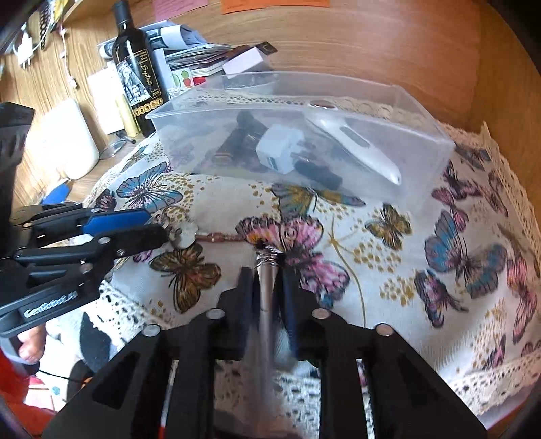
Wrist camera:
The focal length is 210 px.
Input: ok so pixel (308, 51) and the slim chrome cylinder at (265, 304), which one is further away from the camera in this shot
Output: pixel (308, 51)
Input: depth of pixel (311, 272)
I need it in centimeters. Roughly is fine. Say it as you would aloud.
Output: thirteen centimetres
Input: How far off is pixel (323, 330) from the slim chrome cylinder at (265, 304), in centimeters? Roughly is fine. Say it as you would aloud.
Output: four centimetres
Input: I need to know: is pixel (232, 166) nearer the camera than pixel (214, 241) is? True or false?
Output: false
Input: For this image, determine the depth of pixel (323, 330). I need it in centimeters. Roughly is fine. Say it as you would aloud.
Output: seven centimetres
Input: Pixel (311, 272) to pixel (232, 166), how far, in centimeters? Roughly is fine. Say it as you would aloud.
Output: eleven centimetres
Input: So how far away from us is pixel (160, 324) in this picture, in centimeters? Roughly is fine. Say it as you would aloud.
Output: eleven centimetres
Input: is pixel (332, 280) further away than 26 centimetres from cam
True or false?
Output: false
